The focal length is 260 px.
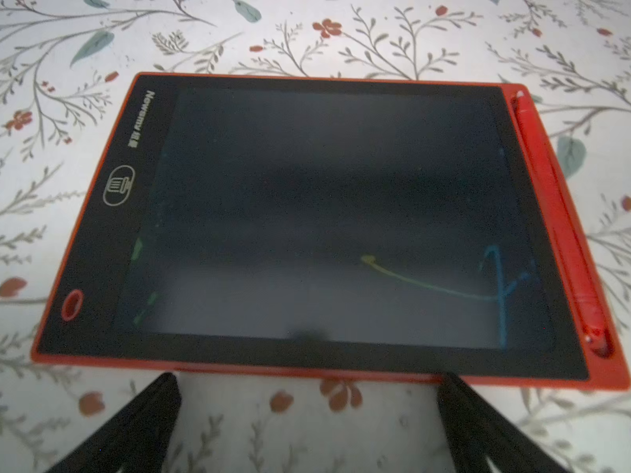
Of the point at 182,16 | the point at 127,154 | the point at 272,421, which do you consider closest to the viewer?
the point at 272,421

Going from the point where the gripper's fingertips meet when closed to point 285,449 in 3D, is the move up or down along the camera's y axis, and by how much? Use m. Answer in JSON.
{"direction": "down", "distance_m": 0.019}

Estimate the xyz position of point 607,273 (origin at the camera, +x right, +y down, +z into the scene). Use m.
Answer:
(0.126, 0.015, 0.119)

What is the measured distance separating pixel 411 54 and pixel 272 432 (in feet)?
0.66

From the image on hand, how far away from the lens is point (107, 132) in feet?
0.46

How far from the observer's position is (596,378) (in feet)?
0.33

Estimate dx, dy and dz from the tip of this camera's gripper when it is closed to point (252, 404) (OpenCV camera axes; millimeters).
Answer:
(-20, 7, 1)

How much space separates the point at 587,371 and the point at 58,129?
26.2cm

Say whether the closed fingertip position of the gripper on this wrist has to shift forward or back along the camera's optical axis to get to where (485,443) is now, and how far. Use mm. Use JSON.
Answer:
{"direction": "back", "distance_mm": 22}

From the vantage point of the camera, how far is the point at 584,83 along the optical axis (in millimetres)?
161

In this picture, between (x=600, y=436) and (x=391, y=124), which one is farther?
(x=391, y=124)

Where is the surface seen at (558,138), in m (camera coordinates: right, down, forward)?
(0.129, -0.049, 0.145)

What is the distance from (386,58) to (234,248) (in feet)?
0.47

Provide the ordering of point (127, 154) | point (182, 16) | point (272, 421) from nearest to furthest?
point (272, 421) < point (127, 154) < point (182, 16)

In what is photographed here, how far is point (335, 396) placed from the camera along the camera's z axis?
3.86 inches

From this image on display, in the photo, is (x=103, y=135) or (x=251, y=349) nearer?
(x=251, y=349)

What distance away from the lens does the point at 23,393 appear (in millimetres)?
95

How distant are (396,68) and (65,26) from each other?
0.22 metres

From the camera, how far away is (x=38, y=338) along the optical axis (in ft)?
0.33

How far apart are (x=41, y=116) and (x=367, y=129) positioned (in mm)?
179

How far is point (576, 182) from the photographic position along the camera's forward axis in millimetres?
135

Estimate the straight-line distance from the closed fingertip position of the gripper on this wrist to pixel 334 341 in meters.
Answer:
0.02

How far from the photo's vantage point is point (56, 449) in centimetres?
8.9

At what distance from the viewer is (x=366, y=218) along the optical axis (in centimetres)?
12.0

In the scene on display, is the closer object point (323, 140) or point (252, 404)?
point (252, 404)

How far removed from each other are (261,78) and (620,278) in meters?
0.19

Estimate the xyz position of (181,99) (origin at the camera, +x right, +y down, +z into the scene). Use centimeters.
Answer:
(-7.5, -7.2, 14.5)
